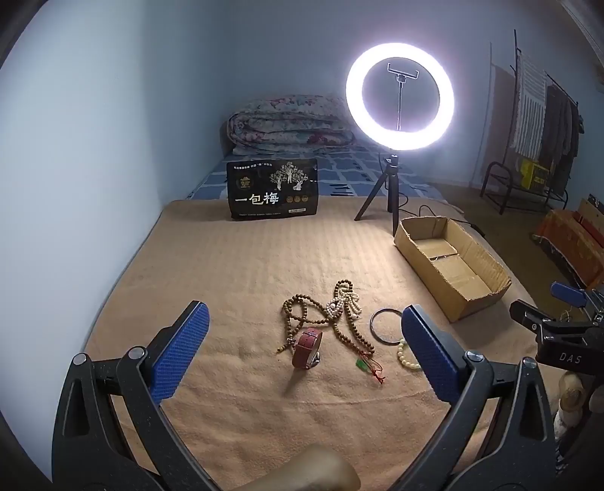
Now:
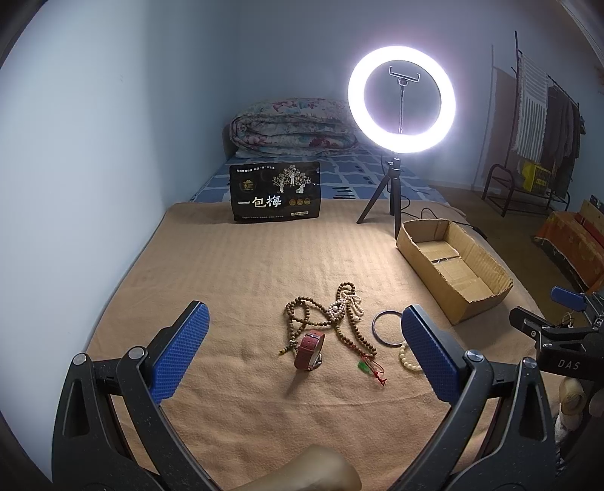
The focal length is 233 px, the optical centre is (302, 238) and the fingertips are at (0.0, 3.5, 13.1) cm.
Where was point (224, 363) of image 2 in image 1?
[221, 361]
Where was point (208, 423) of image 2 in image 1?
[206, 422]
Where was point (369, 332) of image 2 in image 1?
[367, 330]
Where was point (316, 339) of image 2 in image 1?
[314, 337]
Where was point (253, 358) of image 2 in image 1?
[250, 356]
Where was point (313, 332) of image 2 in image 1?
[311, 330]
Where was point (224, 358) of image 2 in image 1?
[222, 357]
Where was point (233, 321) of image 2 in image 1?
[230, 319]
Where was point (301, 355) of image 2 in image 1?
[299, 353]
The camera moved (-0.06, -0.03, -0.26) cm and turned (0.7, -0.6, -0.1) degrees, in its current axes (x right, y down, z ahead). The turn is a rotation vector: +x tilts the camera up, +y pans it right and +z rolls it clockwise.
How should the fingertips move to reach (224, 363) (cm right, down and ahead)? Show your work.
Match in image 1: (221, 361)
Lens distortion: too large to triangulate
Estimated depth: about 28.9 cm
Right of the camera: about -11.4 cm
Down from the camera: about 18.2 cm
From the fingertips = (right, down, depth) - fingertips = (-11.4, 18.2, 28.9) - (0.0, 3.5, 13.1) = (-11.4, 14.7, 15.8) cm
Would the fingertips close on that exact spot? no
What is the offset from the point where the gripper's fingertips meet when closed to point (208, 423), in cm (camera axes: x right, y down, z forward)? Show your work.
Match in image 1: (206, 422)
Lens distortion: too large to triangulate
Estimated depth: about 20.9 cm
Right of the camera: about -12.2 cm
Down from the camera: about 23.8 cm
From the fingertips = (right, down, depth) - fingertips = (-12.2, 23.8, 20.9) - (0.0, 3.5, 13.1) = (-12.2, 20.3, 7.8) cm
Would the fingertips close on that exact spot? no
